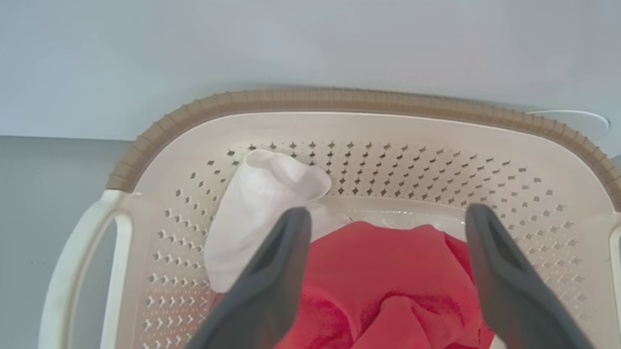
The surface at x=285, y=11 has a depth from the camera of 16.4 cm.
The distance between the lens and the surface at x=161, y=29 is 18.3 cm.
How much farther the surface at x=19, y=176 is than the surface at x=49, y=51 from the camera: 13.8 cm.
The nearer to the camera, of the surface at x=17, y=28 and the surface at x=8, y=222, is the surface at x=17, y=28.
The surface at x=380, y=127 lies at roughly 23.6 cm from the camera.
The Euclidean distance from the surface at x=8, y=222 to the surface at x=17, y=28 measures 20.3 cm.
